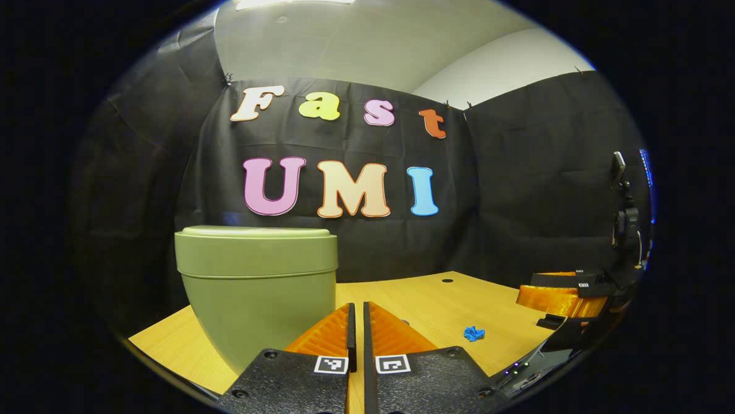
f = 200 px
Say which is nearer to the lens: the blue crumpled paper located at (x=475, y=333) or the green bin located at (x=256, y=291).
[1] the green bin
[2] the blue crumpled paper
1

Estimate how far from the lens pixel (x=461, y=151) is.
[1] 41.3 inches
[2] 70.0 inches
1

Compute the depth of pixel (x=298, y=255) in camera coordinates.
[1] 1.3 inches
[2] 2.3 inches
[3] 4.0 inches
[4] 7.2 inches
4

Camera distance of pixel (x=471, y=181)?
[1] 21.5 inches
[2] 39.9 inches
2

